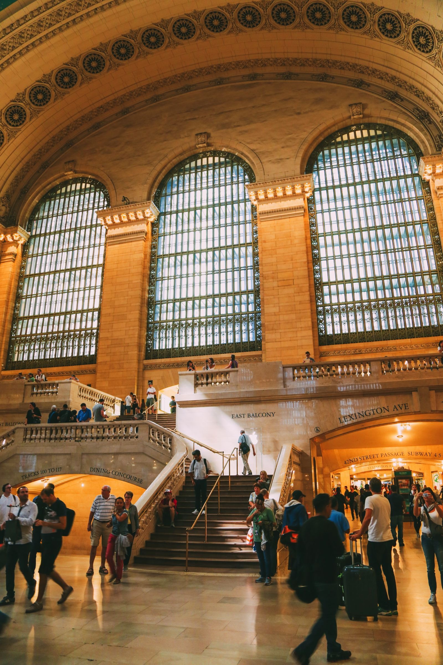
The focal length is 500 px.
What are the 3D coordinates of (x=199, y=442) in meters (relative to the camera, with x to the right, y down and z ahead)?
(-0.63, 3.18, 14.54)

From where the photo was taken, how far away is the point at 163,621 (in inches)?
216

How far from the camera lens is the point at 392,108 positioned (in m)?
23.4

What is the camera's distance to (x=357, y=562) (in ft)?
21.8

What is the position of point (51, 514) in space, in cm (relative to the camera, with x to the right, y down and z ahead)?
(-217, 232, 643)

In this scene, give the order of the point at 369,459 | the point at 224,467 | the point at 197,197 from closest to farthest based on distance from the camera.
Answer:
the point at 224,467 < the point at 369,459 < the point at 197,197

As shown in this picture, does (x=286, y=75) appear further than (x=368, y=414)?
Yes

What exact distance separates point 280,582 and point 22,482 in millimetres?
10190

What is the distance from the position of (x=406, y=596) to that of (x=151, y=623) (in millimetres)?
3476

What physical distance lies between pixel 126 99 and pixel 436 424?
22968 mm

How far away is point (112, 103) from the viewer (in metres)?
27.9

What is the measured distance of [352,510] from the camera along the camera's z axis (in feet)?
63.7

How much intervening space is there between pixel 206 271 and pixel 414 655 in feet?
66.4

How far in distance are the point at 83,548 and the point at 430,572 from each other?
13598mm

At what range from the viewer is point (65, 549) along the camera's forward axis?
17.0 metres

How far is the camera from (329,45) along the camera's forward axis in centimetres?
2434

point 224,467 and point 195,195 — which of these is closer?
point 224,467

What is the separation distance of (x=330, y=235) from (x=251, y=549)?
53.2ft

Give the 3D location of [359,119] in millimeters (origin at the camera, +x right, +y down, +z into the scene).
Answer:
(6525, -10040, 23812)

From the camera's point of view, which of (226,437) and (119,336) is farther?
(119,336)

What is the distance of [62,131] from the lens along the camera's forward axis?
92.2ft

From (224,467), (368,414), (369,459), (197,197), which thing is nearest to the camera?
(224,467)

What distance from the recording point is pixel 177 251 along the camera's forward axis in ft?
80.5
